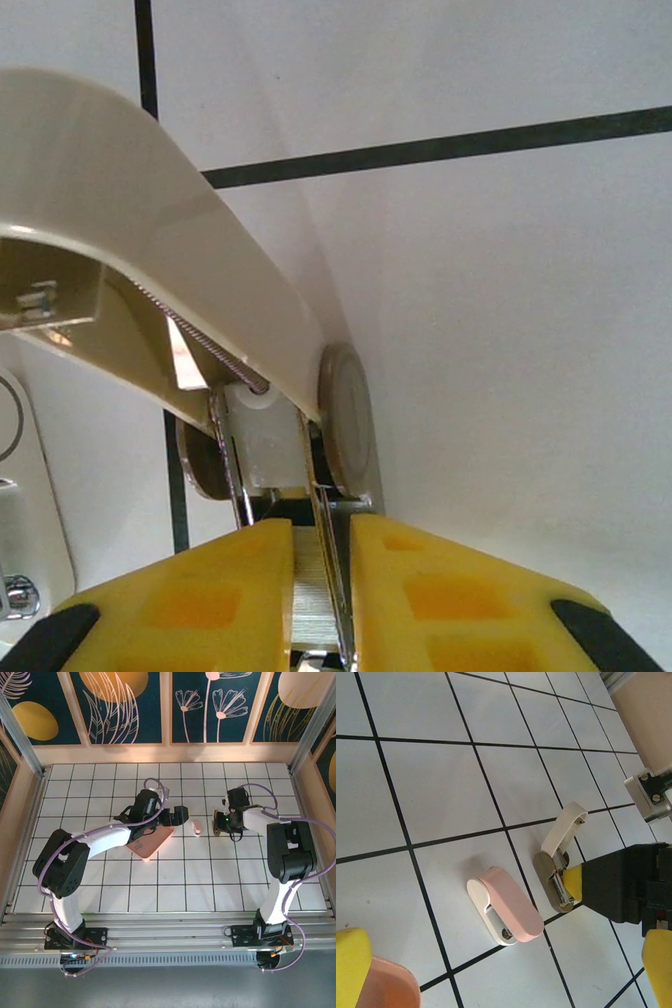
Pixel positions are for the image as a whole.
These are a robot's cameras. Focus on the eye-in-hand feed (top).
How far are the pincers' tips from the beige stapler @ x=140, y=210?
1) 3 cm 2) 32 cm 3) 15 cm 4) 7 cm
4) 7 cm
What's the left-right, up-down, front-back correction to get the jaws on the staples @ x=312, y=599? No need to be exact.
left 0 cm, down 1 cm, back 0 cm
